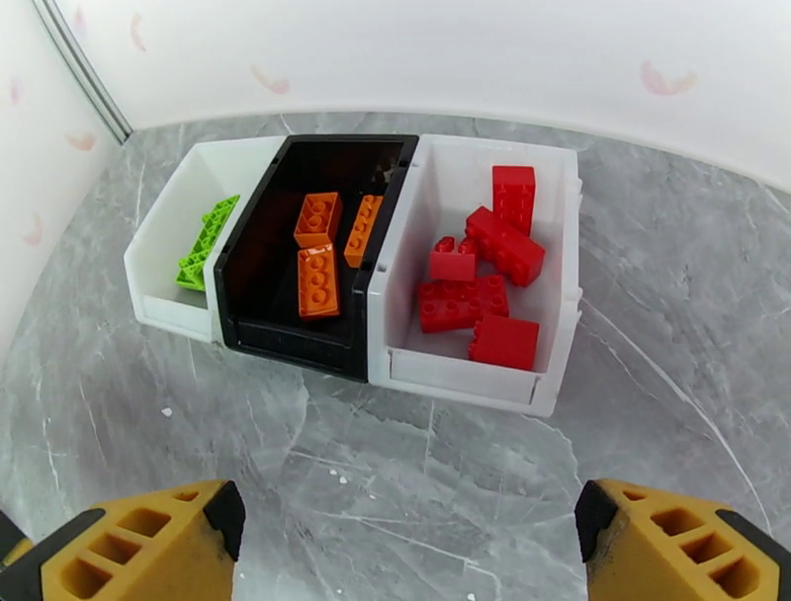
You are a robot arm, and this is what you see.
Determine whether the gripper is lined up with the black bin at 297,247 to a tolerance of 0.05 m. -> No.
For this image, determine the depth of the black bin at 297,247. Use m. -> About 0.362 m.
